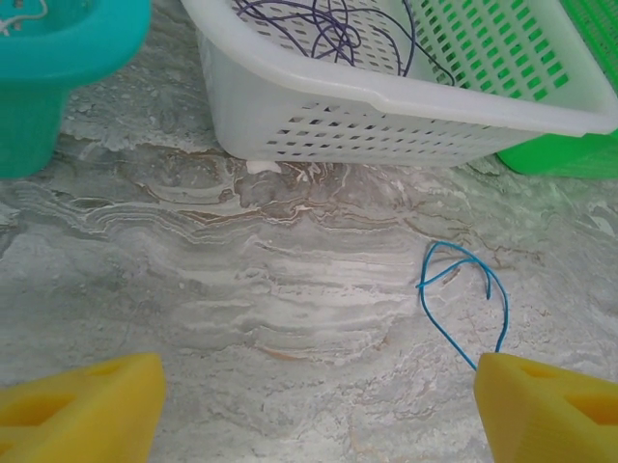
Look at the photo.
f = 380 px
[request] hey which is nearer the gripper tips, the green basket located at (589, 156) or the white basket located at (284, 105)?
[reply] the white basket
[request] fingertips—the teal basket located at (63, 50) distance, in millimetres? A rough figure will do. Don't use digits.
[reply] ninety-seven millimetres
